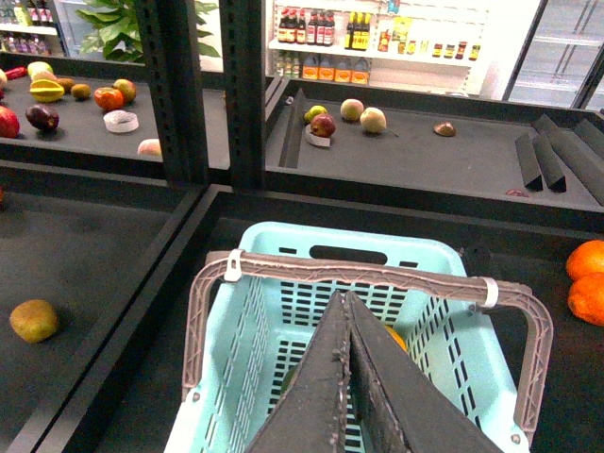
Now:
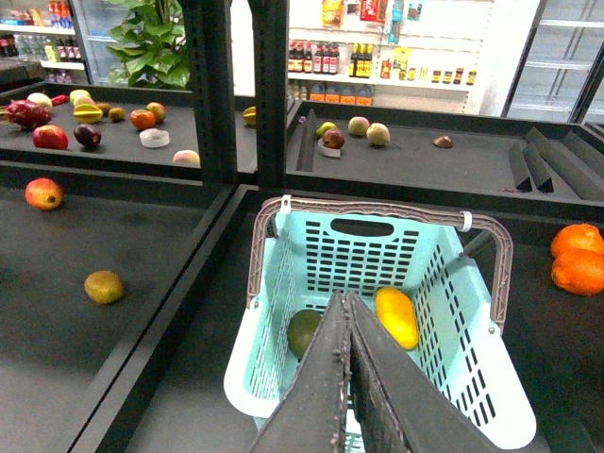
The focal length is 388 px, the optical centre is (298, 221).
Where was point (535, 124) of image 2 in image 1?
[546, 110]
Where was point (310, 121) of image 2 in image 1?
[298, 102]
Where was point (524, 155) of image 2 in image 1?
[534, 147]
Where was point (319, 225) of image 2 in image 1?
[295, 252]
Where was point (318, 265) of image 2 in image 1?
[295, 297]
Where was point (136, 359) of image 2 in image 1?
[52, 439]
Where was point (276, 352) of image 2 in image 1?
[233, 429]
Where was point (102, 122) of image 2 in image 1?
[64, 100]
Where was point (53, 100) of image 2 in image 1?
[9, 73]
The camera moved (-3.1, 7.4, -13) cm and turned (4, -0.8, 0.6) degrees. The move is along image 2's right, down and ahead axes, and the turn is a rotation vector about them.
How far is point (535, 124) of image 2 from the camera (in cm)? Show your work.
Same point in image 1: (546, 110)
Lens distortion: small
Corrected for the turn = (546, 110) rotated by (-4, 0.8, -0.6) degrees = (548, 135)
Parallax in x = 548 - 535 = 13 px
Pixels from centre = 548 - 298 = 250 px
Depth = (focal length * move right - pixels from centre * move ahead) / parallax = (388 * (-3.1) - 250 * (-13)) / 13 = (-1202.8 - (-3250)) / 13 = 2047.2 / 13 = 157.5 cm
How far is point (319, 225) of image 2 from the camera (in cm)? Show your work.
Same point in image 1: (295, 252)
Lens distortion: small
Corrected for the turn = (295, 252) rotated by (-4, 0.8, -0.6) degrees = (301, 279)
Parallax in y = 279 - 225 = 54 px
Pixels from centre = 279 - 221 = 58 px
Depth = (focal length * move down - pixels from centre * move ahead) / parallax = (388 * 7.4 - 58 * (-13)) / 54 = (2871.2 - (-754)) / 54 = 3625.2 / 54 = 67.1 cm
